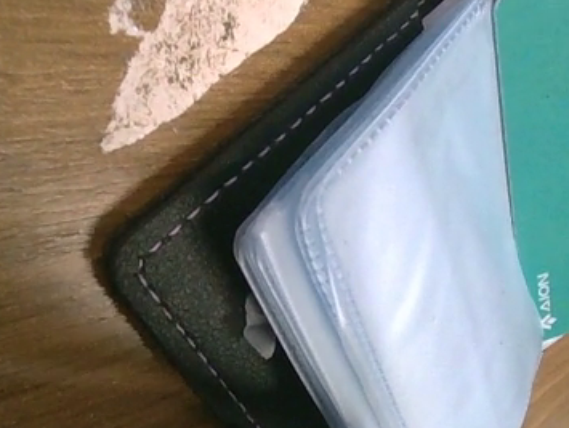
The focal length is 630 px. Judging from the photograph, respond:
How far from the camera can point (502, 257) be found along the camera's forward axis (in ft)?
0.39

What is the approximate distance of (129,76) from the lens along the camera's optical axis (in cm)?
6.8

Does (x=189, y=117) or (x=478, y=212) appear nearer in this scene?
(x=189, y=117)

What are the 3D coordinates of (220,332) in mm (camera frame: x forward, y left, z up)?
(80, 8, -15)

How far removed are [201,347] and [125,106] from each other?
31mm

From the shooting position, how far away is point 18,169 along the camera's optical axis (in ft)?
0.21

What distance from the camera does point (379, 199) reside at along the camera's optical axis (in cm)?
8.3

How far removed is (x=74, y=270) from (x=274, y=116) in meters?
0.03

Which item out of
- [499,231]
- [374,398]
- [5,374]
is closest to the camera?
[5,374]

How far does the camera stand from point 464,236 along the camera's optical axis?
0.10 meters

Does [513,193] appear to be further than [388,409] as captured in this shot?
Yes

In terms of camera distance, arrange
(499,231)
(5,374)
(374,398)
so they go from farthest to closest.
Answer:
(499,231), (374,398), (5,374)

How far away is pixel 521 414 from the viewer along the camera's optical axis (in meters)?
0.14

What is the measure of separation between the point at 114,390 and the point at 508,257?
0.261 ft

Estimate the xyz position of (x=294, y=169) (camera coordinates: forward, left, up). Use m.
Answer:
(0.080, -0.001, 0.006)

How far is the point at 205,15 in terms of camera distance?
7.3 cm

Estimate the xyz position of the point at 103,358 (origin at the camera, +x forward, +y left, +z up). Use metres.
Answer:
(0.073, 0.021, -0.017)

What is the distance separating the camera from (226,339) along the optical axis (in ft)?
0.27

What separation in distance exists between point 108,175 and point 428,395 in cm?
6.4

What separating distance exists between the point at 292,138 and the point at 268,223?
14 mm

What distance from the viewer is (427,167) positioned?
0.299 feet

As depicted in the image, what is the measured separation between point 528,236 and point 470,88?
4.0cm
